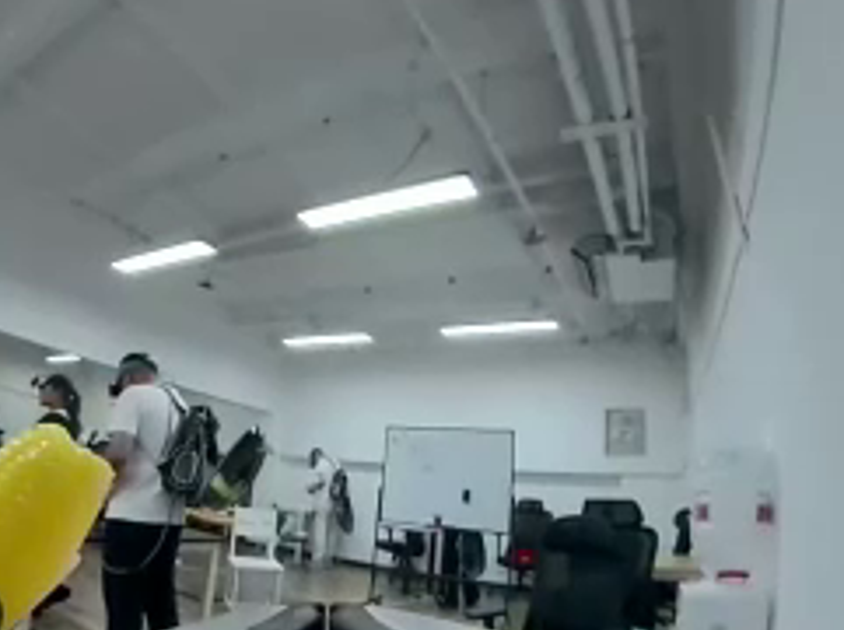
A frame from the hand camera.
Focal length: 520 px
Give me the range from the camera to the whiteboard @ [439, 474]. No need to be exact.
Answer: 456 cm
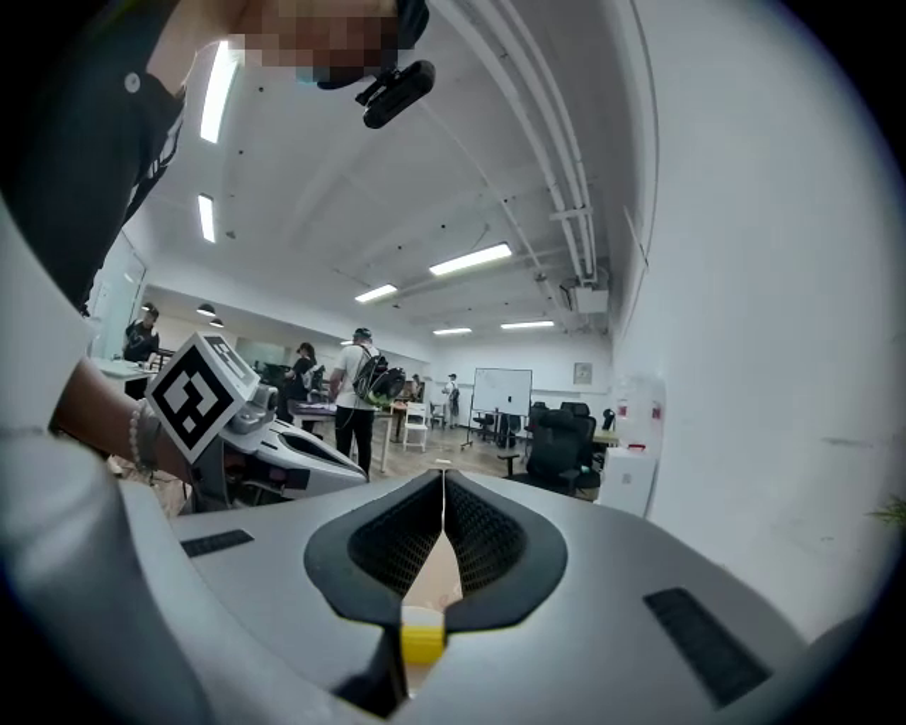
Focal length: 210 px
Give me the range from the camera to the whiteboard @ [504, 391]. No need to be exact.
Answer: 412 cm
